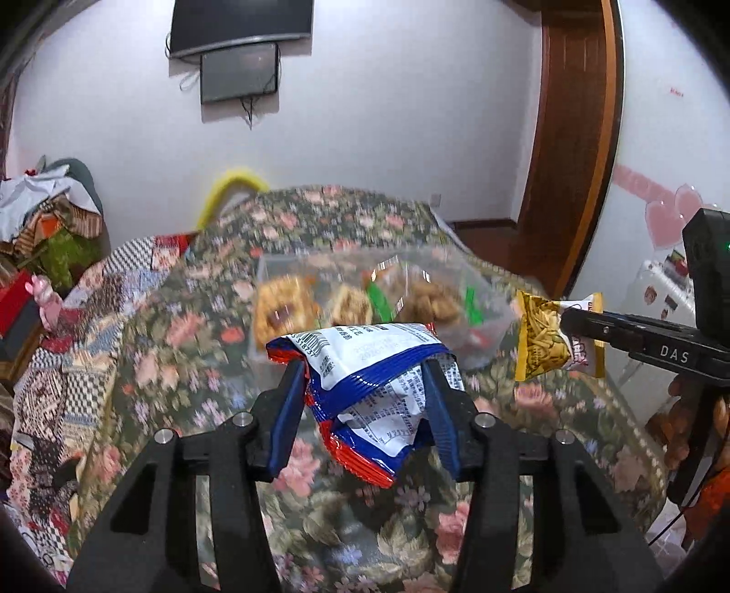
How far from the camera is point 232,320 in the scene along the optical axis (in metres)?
0.32

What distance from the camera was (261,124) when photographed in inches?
46.43

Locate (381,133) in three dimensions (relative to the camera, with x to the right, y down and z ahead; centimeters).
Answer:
(9.0, -92.7, 142.5)

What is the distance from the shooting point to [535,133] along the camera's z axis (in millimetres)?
1608

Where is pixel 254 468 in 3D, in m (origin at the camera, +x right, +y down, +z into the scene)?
(-0.030, 0.047, 0.061)

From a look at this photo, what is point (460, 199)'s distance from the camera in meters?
1.89

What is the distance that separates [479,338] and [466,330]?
30 millimetres

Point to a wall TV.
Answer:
(237, 27)

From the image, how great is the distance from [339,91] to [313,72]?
18.2 centimetres

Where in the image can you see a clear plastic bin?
(378, 297)

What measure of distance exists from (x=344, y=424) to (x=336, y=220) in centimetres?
60.8

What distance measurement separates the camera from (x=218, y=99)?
954 millimetres

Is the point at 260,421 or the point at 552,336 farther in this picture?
the point at 552,336

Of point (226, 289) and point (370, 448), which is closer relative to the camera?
point (370, 448)

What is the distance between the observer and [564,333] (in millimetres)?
167

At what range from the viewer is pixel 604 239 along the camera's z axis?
0.91 metres

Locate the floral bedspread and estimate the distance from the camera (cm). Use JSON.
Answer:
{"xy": [191, 346], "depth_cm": 27.8}

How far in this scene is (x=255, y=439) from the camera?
70mm

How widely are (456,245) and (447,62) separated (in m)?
1.45

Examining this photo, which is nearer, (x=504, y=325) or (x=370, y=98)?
(x=504, y=325)
